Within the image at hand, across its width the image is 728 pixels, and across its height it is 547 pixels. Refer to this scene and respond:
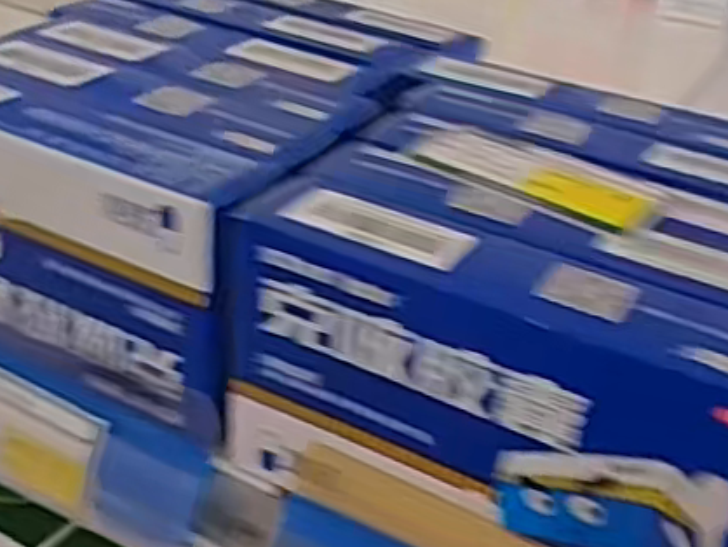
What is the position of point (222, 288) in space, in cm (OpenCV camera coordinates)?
(-3.8, 0.4, 27.0)

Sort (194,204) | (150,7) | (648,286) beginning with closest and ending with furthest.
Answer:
(648,286), (194,204), (150,7)

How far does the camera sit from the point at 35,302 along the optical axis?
315 millimetres

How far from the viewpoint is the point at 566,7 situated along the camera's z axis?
796mm

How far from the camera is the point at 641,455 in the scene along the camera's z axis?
22.1 centimetres

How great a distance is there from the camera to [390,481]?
268 mm

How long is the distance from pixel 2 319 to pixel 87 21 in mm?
129

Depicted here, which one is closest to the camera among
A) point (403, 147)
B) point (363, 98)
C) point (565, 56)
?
point (403, 147)

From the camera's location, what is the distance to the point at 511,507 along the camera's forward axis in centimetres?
24.6

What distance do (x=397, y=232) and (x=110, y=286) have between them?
93 mm

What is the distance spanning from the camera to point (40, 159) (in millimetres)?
285

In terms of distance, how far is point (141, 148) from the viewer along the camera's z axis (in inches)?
11.24

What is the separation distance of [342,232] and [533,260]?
4.7 centimetres

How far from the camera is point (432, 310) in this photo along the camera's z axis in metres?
0.236

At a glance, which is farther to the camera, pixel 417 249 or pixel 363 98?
pixel 363 98

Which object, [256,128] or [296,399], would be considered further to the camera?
[256,128]

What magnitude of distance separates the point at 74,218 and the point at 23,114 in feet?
0.133

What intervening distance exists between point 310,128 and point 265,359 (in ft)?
0.261

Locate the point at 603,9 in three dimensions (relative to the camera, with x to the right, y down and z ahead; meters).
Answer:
(0.187, -0.206, 0.783)

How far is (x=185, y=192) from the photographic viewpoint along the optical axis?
0.873ft

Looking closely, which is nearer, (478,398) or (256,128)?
(478,398)

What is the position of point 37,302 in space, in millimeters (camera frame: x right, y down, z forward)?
(-101, 9, 315)

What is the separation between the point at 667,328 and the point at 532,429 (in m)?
0.039
